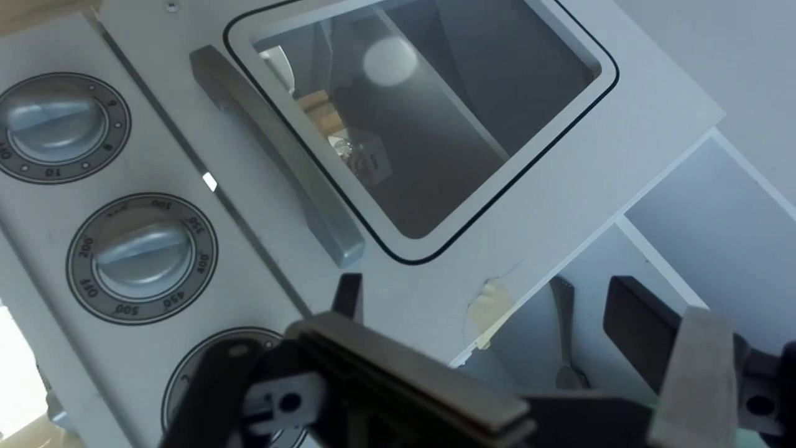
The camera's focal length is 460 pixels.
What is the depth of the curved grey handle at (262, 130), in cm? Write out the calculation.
Physical size ≈ 12.5 cm
Edges: (199, 48), (359, 257)
Apparent size = √((359 − 199)² + (257 − 48)²) = 263 px
Distance from the camera = focal length × physical size ÷ apparent size = 460 × 12.5 ÷ 263 = 21.9 cm
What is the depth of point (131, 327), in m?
0.185
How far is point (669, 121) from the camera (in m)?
0.287
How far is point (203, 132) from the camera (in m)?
0.221
